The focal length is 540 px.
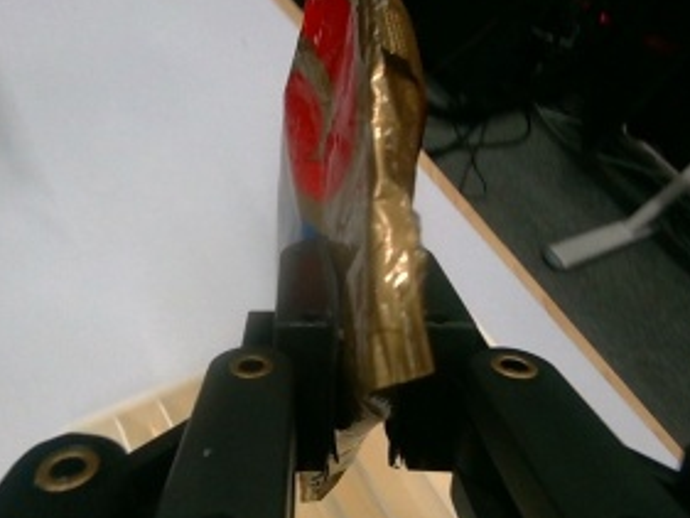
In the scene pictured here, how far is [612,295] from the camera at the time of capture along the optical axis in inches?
61.09

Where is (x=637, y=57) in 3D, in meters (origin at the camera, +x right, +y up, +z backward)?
(0.978, 0.679, -1.880)

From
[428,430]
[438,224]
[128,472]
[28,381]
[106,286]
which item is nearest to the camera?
[128,472]

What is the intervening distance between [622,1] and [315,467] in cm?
213.6

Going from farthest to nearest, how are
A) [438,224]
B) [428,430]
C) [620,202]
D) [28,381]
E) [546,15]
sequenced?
[620,202], [546,15], [438,224], [28,381], [428,430]

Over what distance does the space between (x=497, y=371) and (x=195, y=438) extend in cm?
4.0

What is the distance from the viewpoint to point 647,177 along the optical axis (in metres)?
1.91

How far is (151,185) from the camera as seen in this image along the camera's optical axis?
1.340 ft

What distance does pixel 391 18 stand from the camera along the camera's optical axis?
81mm

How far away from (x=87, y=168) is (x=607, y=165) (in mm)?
1880

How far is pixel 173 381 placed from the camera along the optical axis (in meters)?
0.32

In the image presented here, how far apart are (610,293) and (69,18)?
58.84 inches

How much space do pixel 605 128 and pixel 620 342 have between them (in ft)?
2.65

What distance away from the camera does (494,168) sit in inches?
68.46

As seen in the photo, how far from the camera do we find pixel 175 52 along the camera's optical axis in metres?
0.52

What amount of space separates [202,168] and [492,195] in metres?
1.34

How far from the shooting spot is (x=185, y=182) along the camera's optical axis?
0.42 m

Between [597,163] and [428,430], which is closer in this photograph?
[428,430]

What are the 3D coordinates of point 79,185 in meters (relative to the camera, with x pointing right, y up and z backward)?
(-0.200, 0.056, -0.386)

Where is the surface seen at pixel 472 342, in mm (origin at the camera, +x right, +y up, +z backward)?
(19, -12, -81)

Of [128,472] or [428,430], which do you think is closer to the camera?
[128,472]

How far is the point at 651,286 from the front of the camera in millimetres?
1631

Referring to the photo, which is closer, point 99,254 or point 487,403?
point 487,403
